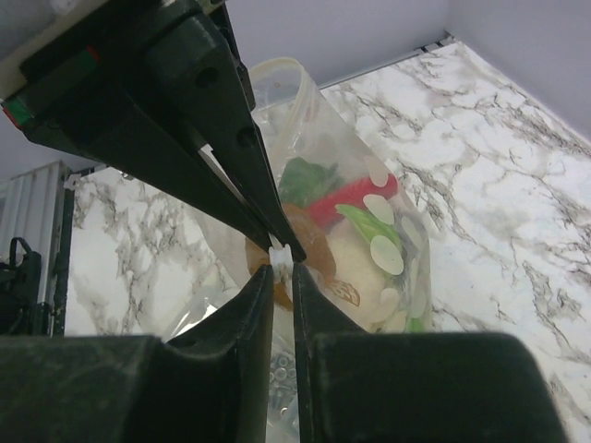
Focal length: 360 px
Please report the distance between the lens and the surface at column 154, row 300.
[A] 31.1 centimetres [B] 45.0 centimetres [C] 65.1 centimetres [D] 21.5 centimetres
B
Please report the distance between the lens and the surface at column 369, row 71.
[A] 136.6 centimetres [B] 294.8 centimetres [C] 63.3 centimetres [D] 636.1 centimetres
C
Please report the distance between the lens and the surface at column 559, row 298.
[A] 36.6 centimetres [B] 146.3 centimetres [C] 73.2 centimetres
A
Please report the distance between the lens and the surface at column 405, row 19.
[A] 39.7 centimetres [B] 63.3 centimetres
B
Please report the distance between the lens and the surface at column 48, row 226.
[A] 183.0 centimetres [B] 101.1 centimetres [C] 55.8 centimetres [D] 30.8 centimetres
C
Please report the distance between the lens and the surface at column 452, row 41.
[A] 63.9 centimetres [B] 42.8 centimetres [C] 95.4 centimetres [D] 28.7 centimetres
A
